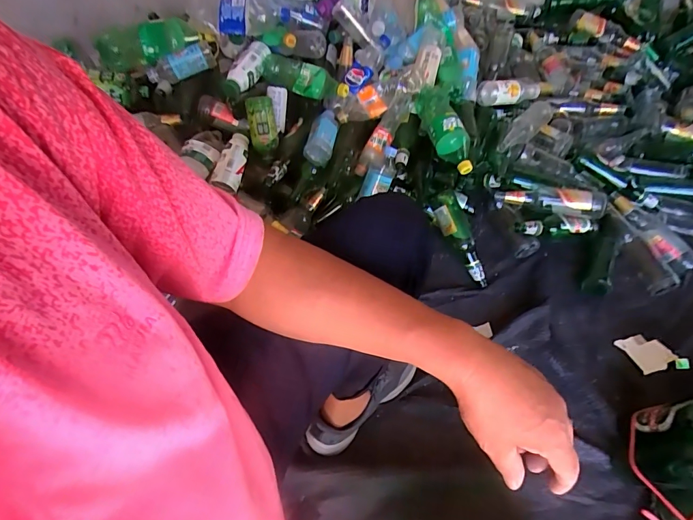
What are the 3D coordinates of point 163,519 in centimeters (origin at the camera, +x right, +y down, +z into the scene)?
(-10.2, 14.5, 22.8)

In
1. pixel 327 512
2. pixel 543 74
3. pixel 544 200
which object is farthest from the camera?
pixel 543 74

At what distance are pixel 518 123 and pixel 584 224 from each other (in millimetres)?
308

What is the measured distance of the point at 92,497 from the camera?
7.89 inches

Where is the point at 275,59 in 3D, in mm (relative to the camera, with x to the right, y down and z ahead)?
(-179, -508, 1031)

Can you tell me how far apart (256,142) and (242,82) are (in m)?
0.155

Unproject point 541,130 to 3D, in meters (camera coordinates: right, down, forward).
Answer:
(0.563, -0.372, 1.171)

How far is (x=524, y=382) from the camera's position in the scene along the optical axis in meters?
0.346

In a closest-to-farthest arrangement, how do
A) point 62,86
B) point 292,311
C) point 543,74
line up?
point 62,86 → point 292,311 → point 543,74

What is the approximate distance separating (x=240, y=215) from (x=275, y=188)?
0.616 meters

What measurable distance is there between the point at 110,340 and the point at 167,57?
1.022 metres

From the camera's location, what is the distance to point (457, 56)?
3.577 ft

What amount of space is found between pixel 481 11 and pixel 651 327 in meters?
1.198

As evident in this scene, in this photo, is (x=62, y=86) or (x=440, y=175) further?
(x=440, y=175)

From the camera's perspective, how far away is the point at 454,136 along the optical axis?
3.129 ft

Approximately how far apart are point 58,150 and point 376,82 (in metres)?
0.904

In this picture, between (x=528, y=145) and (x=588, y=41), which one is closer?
(x=528, y=145)

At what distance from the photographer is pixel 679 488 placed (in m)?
0.660

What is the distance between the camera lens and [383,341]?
14.32 inches

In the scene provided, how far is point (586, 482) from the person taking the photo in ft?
2.518

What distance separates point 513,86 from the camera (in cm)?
112.4

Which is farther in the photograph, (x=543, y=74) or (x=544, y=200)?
(x=543, y=74)

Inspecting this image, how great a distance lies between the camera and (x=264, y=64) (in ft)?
3.362
